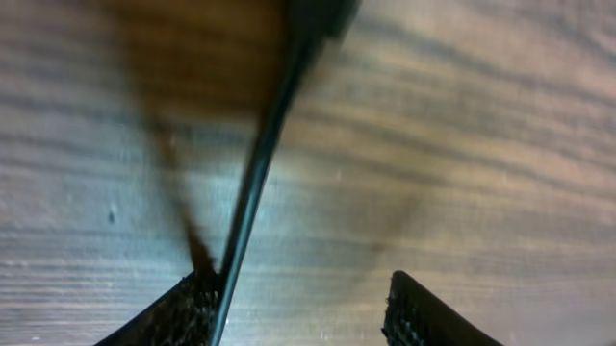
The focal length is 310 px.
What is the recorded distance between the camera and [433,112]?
7.7cm

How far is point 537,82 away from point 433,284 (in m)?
0.082

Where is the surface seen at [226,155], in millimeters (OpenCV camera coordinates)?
(-18, -4, 72)

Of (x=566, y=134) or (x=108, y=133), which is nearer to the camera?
(x=108, y=133)

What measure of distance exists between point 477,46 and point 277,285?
0.291ft

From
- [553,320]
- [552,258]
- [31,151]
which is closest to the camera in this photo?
[31,151]

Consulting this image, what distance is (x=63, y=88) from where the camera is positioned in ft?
0.188

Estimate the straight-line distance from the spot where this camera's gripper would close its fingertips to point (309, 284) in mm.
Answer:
13

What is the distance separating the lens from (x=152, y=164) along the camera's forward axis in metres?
0.070

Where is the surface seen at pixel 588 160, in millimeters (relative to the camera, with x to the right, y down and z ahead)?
(91, -3, 99)

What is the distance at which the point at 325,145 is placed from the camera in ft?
0.249

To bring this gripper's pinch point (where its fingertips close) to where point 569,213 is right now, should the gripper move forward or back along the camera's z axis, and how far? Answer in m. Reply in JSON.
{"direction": "forward", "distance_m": 0.019}

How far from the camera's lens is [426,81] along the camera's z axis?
71 millimetres

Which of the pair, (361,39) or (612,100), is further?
(612,100)

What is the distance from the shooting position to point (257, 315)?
0.112 metres

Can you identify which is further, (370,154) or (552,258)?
(552,258)

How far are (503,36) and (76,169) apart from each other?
0.322ft

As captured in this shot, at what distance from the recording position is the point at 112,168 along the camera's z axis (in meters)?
0.068

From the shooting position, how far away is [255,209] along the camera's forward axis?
83 mm

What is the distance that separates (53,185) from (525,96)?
114 mm

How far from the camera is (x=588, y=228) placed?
0.401ft

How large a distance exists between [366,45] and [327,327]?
0.109 metres

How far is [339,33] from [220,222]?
5.5 centimetres

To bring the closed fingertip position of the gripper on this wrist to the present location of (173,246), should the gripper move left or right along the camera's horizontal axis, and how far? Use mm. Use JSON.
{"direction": "left", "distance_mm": 36}

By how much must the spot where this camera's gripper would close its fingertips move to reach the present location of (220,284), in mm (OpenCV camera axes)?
(-26, 0, 3)

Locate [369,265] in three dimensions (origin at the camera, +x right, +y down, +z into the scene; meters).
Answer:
(0.022, 0.032, 0.108)

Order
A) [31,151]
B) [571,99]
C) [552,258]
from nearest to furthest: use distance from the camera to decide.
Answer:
[31,151] → [571,99] → [552,258]
